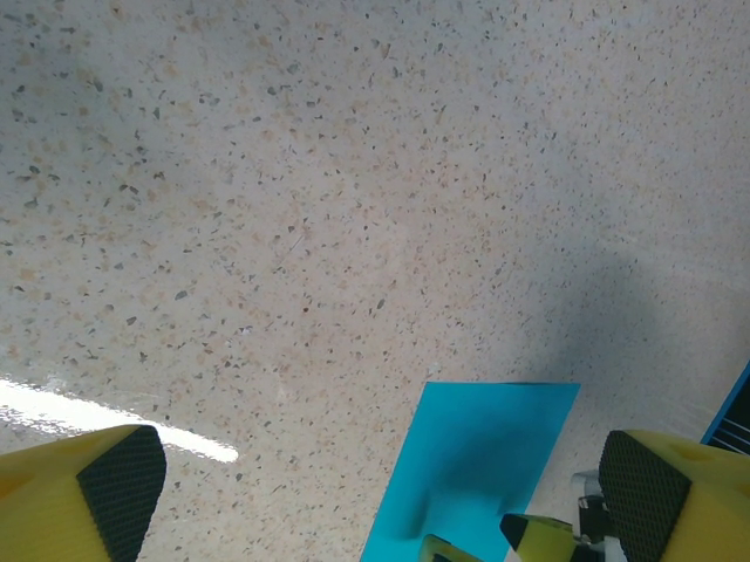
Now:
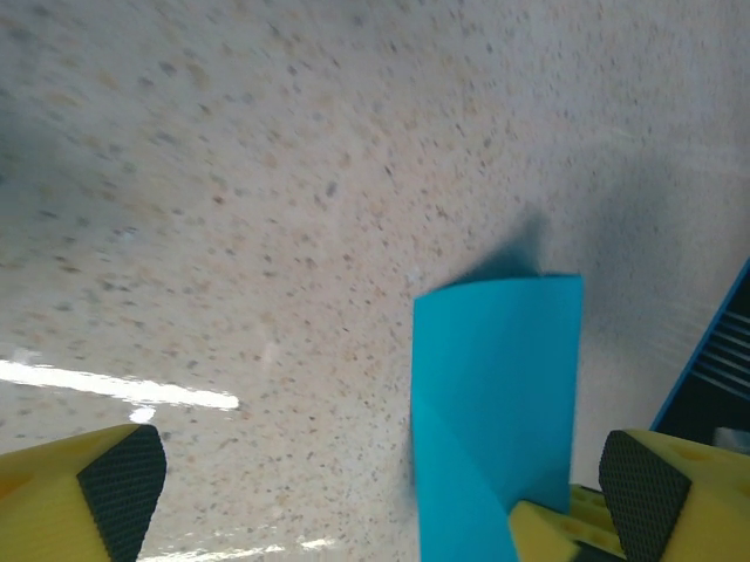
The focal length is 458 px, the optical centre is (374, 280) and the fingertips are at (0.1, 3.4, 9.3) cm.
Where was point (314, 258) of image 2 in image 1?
[362, 352]
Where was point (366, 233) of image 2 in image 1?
[401, 335]
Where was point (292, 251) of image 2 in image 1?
[348, 346]
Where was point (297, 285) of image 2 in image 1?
[347, 370]
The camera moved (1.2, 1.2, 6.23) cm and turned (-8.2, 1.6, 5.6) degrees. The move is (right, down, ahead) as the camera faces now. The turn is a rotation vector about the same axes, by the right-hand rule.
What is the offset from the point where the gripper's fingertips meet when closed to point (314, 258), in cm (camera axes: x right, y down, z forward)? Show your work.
Match in image 1: (362, 352)
Lens distortion: small
Corrected for the turn = (362, 352) rotated by (8.2, -1.6, -5.6) degrees = (353, 287)
Parallax in x = 353 - 314 = 39 px
Pixels from centre = 353 - 374 = -21 px
Depth = (focal length * move right - pixels from centre * move ahead) / parallax = (458 * 1.2 - (-21) * 6.23) / 39 = (549.6 - (-130.83)) / 39 = 680.43 / 39 = 17.4 cm
Right of the camera = (x - centre x) * depth / focal length = (314 - 374) * 17.4 / 458 = -2.3 cm
Down from the camera = (y - centre y) * depth / focal length = (258 - 280) * 17.4 / 458 = -0.8 cm
Offset = (right, down, depth) - fingertips = (-2.3, -0.8, 17.4) - (0.1, 3.4, 9.3) = (-2.4, -4.2, 8.1) cm
If I closed now, would that point be between the fingertips? no
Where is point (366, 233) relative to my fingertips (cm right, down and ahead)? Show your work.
Match in image 1: (401, 335)
Lens distortion: small
Corrected for the turn = (401, 335) rotated by (8.2, -1.6, -5.6) degrees = (390, 267)
Parallax in y = 267 - 233 = 34 px
Pixels from centre = 267 - 280 = -13 px
Depth = (focal length * move down - pixels from centre * move ahead) / parallax = (458 * 1.2 - (-13) * 6.23) / 34 = (549.6 - (-80.99)) / 34 = 630.59 / 34 = 18.5 cm
Right of the camera = (x - centre x) * depth / focal length = (366 - 374) * 18.5 / 458 = -0.3 cm
Down from the camera = (y - centre y) * depth / focal length = (233 - 280) * 18.5 / 458 = -1.9 cm
Offset = (right, down, depth) - fingertips = (-0.3, -1.9, 18.5) - (0.1, 3.4, 9.3) = (-0.4, -5.3, 9.2) cm
If I closed now, would that point be between the fingertips? no
